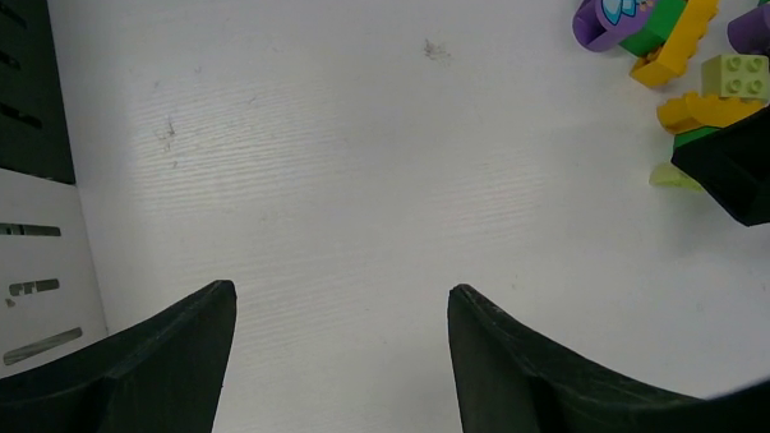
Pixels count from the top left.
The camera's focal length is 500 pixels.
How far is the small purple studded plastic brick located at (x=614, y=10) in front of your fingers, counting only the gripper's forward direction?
~24.7 cm
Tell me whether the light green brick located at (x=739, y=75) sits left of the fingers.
nope
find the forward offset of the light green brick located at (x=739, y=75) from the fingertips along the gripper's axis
~23.1 cm
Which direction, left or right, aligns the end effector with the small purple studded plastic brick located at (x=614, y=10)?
right
